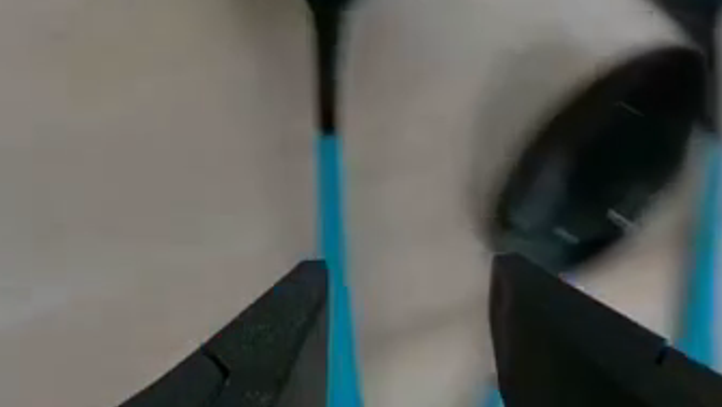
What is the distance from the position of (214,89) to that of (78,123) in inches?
1.18

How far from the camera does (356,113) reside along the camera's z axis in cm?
15.9

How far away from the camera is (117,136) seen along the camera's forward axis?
0.151m

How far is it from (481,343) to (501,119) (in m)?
0.058

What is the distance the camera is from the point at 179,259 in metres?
0.161

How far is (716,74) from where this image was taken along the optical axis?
17.0 centimetres

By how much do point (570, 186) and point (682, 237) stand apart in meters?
0.051

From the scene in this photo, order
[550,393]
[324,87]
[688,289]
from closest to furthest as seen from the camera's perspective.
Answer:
[550,393] → [324,87] → [688,289]

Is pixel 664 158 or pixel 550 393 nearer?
pixel 550 393

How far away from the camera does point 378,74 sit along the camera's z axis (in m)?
0.157

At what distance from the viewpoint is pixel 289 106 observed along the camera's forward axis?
0.155 m

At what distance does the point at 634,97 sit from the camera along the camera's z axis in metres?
0.144

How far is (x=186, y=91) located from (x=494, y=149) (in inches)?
2.87

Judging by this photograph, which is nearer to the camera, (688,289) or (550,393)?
(550,393)

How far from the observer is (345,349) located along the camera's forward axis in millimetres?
175

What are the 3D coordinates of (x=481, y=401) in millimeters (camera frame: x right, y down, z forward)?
(32, 52, 188)

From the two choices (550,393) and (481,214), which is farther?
(481,214)

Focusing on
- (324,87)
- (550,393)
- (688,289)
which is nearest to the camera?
(550,393)

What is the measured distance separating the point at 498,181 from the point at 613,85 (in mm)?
37

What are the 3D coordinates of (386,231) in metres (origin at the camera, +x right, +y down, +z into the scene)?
(0.006, 0.007, 0.169)

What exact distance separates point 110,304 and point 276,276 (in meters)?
0.039

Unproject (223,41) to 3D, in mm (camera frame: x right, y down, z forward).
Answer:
(-30, -35, 149)

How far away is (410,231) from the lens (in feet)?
0.556
